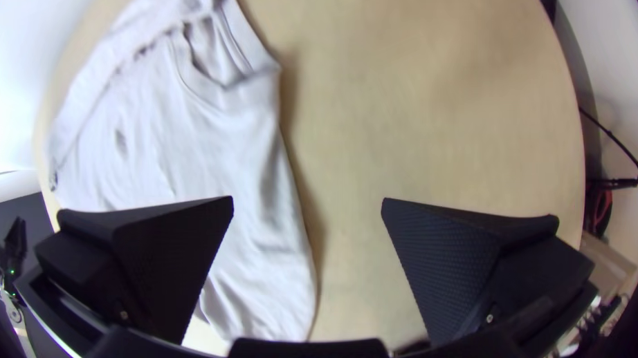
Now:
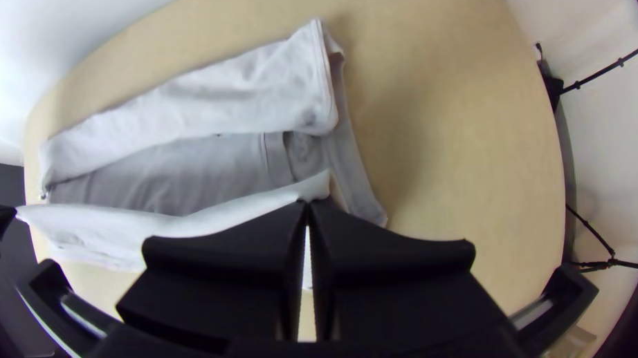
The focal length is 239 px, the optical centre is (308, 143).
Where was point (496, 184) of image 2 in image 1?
[437, 17]
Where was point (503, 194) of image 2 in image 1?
[454, 29]
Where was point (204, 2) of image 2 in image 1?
out of view
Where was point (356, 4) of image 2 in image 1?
out of view
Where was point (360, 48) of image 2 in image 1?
out of view
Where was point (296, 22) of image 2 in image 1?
out of view
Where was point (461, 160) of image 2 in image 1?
out of view
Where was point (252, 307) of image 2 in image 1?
on the gripper
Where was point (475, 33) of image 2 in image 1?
out of view
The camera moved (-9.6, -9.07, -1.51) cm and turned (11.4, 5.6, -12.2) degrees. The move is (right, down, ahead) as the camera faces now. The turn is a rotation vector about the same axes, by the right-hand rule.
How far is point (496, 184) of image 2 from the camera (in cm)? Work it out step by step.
Same point in image 1: (437, 17)
Lens distortion: too large to triangulate
Depth: about 19.2 cm
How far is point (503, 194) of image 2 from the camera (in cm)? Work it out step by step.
Same point in image 1: (454, 29)
Lens distortion: too large to triangulate
Depth: about 19.0 cm
